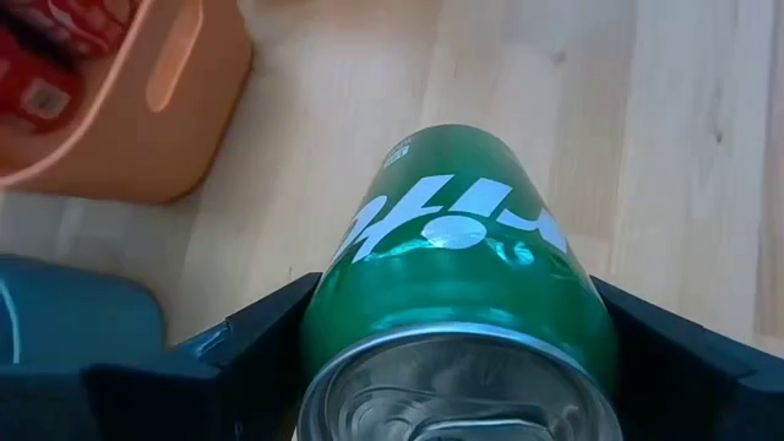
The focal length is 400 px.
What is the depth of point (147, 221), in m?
0.275
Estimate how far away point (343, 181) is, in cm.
27.5
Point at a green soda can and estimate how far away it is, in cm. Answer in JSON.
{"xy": [458, 332], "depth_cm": 6.0}
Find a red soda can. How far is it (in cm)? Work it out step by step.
Location: (39, 79)
Edges: (41, 36), (41, 131)
Size in the image = 131 − 36 = 95 px
Actual size ≈ 6.2 cm
Distance from the camera = focal length × actual size ÷ size in the image = 400 × 6.2 ÷ 95 = 26.1 cm
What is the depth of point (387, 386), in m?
0.067
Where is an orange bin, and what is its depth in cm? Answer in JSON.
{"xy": [131, 152], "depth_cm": 19.1}
